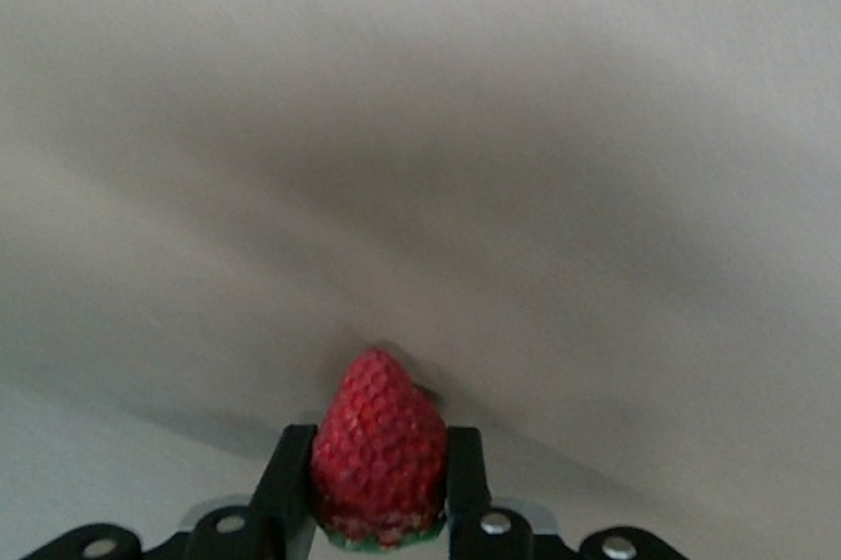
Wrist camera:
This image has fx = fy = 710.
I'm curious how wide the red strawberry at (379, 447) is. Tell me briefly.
Maybe 28 mm.

